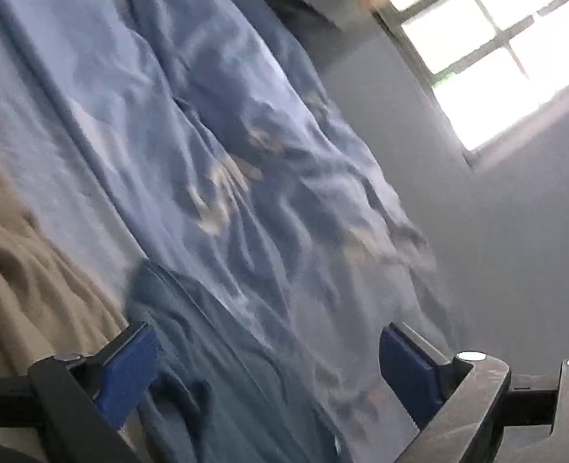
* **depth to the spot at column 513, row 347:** 50.6 inches
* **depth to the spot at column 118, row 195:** 16.7 inches
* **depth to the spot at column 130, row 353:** 4.8 inches
